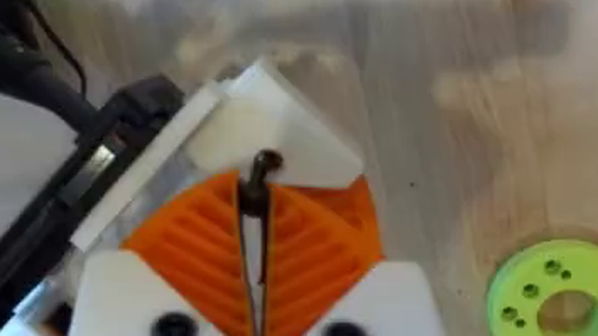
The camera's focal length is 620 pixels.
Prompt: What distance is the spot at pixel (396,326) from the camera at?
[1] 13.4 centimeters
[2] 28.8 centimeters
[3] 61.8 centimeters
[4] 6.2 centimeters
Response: 1

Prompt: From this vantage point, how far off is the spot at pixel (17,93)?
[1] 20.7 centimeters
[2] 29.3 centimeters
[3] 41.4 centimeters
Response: 1

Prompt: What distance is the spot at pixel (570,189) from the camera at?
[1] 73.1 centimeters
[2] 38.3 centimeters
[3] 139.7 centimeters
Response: 2

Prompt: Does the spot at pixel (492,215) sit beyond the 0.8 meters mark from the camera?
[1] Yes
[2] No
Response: 2

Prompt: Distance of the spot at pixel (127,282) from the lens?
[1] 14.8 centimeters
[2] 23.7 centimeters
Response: 1

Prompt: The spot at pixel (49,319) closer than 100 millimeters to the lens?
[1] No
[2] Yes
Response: 1

